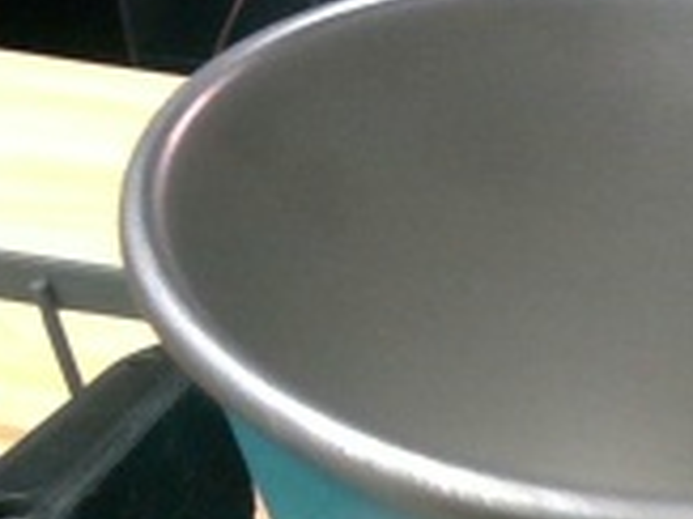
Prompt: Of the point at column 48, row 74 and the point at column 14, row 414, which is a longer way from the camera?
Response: I'd go with the point at column 48, row 74.

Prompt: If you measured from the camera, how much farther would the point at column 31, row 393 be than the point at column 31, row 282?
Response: The point at column 31, row 393 is 13.0 cm farther back.

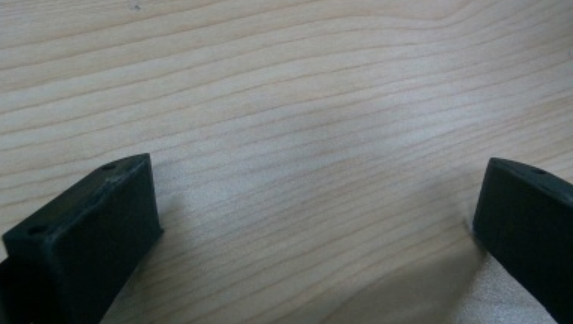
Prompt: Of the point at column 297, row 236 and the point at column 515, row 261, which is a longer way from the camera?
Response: I'd go with the point at column 297, row 236.

